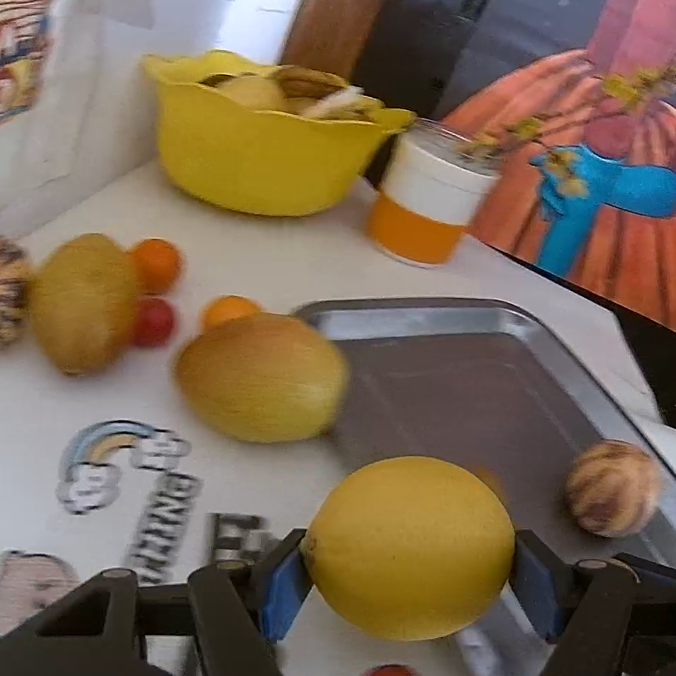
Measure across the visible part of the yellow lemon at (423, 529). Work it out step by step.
Actual size ≈ 5.3 cm
Opposite edges: (358, 628), (464, 469)
Size in pixels = √((464 − 358)² + (628 − 469)²) = 191 px
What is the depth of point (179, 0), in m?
0.29
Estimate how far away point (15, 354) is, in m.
0.19
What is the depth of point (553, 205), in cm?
73.3
